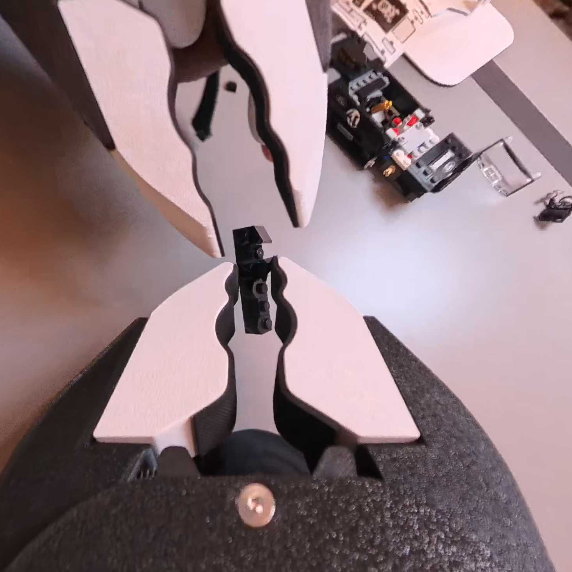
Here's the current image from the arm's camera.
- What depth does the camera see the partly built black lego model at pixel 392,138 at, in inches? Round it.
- 10 in, roughly.
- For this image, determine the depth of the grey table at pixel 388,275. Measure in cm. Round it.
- It's roughly 25 cm from the lens.
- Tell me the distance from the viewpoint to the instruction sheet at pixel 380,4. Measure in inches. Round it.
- Estimated at 12 in.
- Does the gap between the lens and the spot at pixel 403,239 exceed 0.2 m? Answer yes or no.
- yes
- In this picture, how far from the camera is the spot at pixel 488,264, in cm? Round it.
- It's roughly 28 cm from the lens.
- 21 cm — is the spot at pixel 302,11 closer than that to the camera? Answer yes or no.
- yes
